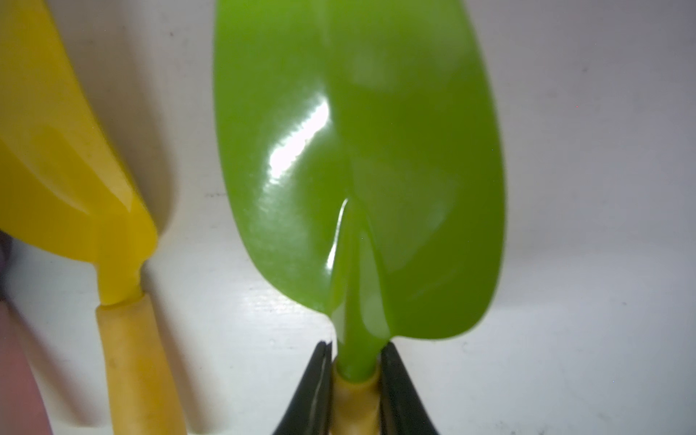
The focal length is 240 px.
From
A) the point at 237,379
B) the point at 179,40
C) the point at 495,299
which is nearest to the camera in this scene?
the point at 179,40

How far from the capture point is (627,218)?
0.09 metres

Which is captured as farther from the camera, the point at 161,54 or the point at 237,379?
the point at 237,379

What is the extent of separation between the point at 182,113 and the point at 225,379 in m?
0.12

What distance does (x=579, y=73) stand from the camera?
74 mm

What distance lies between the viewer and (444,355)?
4.33 inches

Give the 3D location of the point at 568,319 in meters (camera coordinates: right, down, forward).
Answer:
(0.090, 0.039, 0.099)

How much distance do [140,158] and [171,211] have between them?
0.02 m

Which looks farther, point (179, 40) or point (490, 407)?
point (490, 407)

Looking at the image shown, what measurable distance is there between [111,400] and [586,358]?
200 mm

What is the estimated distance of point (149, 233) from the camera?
93mm

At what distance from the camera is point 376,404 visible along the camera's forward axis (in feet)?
0.23

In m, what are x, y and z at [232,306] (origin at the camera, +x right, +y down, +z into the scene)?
(-0.052, 0.038, 0.111)

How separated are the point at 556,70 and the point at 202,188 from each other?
0.12 metres

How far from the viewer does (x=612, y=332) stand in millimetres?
99

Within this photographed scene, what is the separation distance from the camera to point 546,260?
0.09 meters

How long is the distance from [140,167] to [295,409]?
9.5 cm

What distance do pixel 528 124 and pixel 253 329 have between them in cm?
13.3

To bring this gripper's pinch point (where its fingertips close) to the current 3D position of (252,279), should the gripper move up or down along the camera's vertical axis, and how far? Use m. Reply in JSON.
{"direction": "up", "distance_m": 0.025}

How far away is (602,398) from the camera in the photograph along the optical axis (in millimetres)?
109

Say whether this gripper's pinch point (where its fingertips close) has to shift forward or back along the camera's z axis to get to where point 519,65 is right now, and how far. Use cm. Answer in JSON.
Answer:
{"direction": "back", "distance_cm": 2.0}

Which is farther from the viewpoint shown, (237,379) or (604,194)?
(237,379)

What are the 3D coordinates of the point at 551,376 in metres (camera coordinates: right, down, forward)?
(0.091, 0.066, 0.108)

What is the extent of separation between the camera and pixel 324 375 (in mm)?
77

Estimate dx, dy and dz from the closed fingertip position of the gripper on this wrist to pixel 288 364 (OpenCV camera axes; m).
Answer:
(-0.029, 0.016, 0.024)

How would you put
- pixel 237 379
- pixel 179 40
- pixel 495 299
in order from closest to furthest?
1. pixel 179 40
2. pixel 495 299
3. pixel 237 379

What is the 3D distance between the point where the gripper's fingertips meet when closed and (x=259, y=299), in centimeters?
4.5
